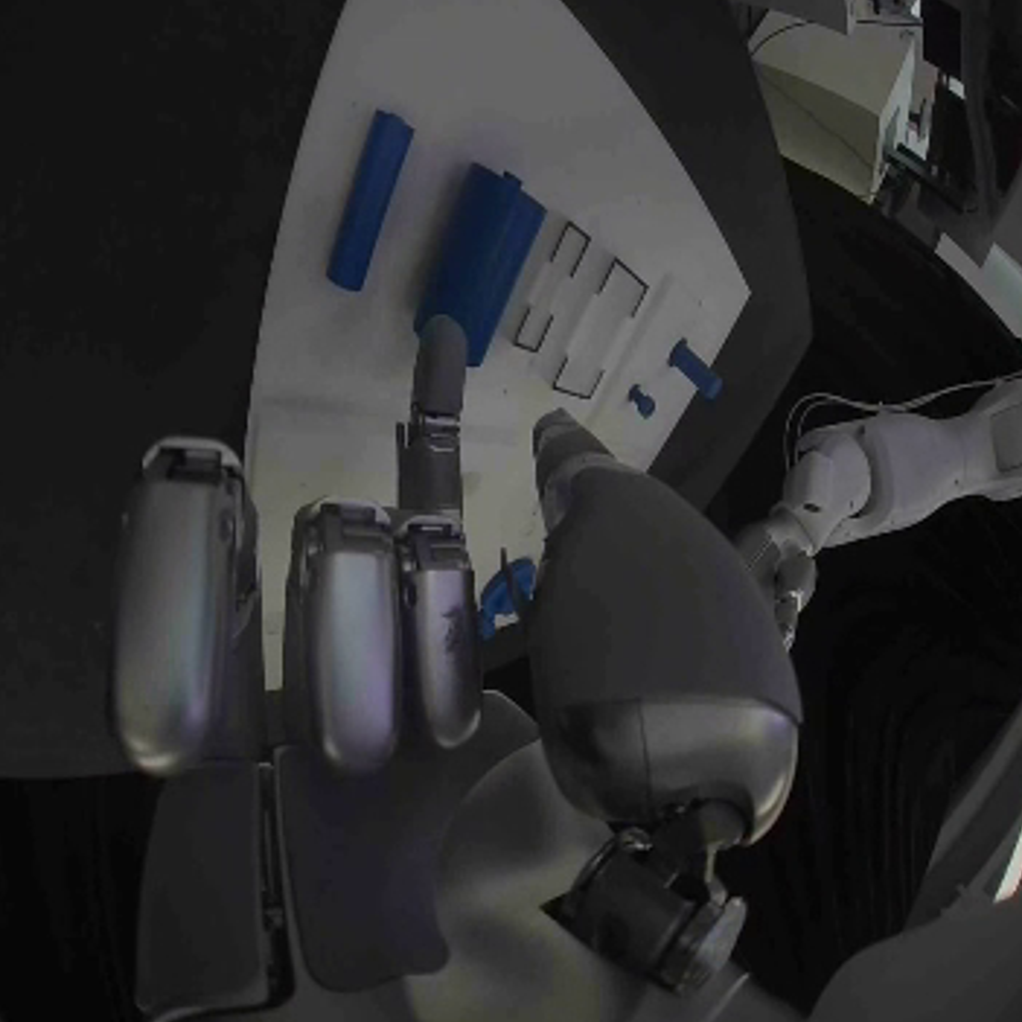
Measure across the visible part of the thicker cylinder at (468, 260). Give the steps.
Actual size: about 3.0 cm
Edges: (438, 247), (512, 279)
Size in pixels = sqrt((512 - 438)^2 + (279 - 247)^2) = 81 px
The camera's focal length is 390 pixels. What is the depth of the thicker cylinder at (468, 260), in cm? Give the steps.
Depth = focal length * actual size / size in pixels = 390 * 3.0 / 81 = 14.4 cm
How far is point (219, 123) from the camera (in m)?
0.091
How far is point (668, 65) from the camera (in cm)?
15.2
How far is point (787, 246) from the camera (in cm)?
32.5
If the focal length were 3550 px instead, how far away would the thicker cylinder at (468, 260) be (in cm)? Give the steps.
Depth = focal length * actual size / size in pixels = 3550 * 3.0 / 81 = 131.5 cm
